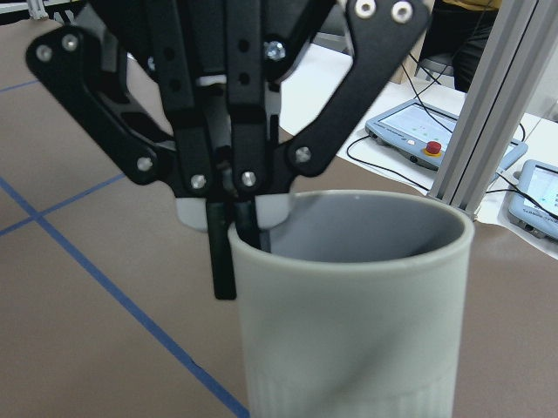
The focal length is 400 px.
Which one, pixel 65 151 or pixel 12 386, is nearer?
pixel 12 386

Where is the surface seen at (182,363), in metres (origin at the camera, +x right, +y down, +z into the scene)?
(-0.091, 0.146, 0.378)

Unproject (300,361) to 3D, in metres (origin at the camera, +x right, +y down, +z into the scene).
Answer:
(0.006, 0.047, 0.122)

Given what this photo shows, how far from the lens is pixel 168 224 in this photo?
1.713 ft

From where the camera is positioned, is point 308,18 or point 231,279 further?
point 231,279

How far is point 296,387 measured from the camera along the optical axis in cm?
12.5

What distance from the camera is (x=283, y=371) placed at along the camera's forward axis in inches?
4.95

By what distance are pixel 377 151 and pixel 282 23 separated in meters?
0.80

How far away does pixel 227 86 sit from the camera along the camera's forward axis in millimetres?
123

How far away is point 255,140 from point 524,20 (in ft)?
1.30

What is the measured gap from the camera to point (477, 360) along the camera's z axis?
0.40 m

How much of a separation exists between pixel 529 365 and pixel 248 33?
0.43 meters

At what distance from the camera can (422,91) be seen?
1142 millimetres

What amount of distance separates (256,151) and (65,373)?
34.3 cm

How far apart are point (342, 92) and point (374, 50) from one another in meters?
0.01

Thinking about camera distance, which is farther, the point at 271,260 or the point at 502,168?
the point at 502,168

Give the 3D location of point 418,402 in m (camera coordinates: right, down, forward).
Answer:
(0.043, 0.060, 0.124)

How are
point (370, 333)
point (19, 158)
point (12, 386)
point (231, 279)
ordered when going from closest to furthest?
point (370, 333) < point (231, 279) < point (12, 386) < point (19, 158)

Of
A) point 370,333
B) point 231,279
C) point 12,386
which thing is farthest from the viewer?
point 12,386

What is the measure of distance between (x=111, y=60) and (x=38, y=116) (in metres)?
0.70

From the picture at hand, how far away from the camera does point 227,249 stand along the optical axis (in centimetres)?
14.2

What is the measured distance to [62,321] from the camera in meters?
0.40

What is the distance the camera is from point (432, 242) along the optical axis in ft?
0.51
